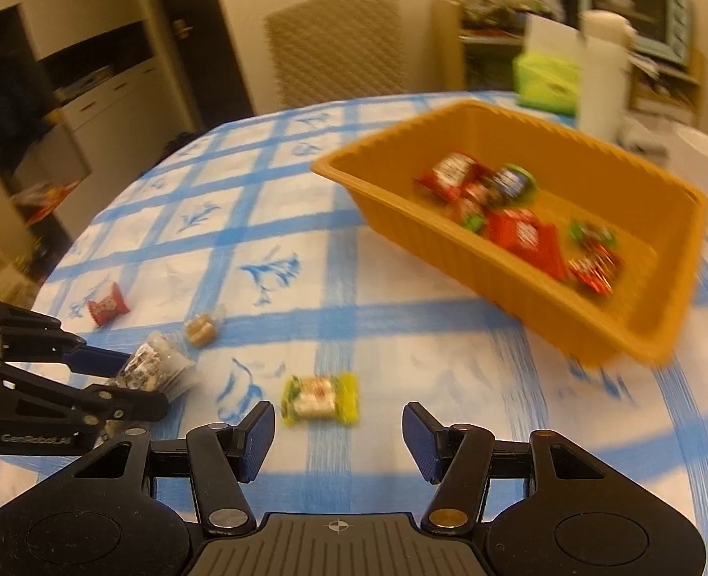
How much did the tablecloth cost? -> The photo doesn't show what the tablecloth cost, so I can't tell.
Which lies at a shorter distance from the camera: the point at x=403, y=487 or the point at x=636, y=339? Tell me briefly. -> The point at x=636, y=339.
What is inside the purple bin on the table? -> The bin is orange, not purple; it holds wrapped sweets.
Which is the far one, the point at x=183, y=234 or the point at x=561, y=448? Tell me briefly. -> The point at x=183, y=234, it's more distant.
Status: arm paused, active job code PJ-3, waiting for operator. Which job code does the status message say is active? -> PJ-3
Which one is less deep in the scene, the point at x=257, y=17 or the yellow-green candy located at x=320, y=399? Tell me briefly. -> The yellow-green candy located at x=320, y=399 is closest.
Estimate the distance from the camera to the point at x=169, y=247. Tell me briefly. -> Depth: 36.3 centimetres.
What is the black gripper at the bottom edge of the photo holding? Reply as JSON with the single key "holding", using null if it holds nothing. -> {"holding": null}
